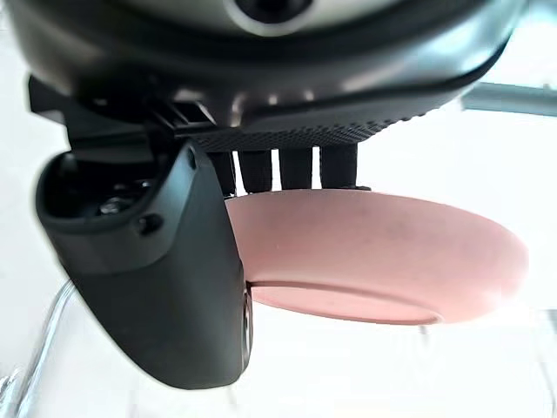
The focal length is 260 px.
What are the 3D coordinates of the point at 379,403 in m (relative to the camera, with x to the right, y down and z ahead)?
(0.176, 0.350, 0.484)

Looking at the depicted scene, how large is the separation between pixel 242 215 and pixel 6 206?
726mm

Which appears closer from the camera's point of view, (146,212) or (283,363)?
(146,212)

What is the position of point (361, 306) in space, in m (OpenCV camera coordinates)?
(0.054, 0.064, 0.182)

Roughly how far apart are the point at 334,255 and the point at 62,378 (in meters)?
0.58

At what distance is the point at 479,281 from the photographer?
97 mm

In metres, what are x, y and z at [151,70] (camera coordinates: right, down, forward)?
(-0.022, -0.025, 0.045)

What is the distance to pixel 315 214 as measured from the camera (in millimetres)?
91

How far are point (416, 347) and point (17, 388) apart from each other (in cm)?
72.4

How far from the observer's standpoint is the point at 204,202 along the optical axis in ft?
0.20

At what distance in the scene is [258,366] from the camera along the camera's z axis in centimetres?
48.5

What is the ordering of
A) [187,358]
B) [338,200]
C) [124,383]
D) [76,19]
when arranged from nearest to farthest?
[76,19] < [187,358] < [338,200] < [124,383]

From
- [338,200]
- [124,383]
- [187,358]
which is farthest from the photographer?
[124,383]

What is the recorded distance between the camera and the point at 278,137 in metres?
0.08

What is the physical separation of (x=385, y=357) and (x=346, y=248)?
1.784ft

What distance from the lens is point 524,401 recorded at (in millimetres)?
522

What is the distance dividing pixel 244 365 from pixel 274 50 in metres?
0.09

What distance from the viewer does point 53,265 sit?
0.51m

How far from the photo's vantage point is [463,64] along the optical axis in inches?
1.64

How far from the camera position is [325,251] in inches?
3.56

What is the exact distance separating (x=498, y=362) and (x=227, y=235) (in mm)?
740

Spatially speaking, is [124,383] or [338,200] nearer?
[338,200]

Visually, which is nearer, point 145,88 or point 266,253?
point 145,88
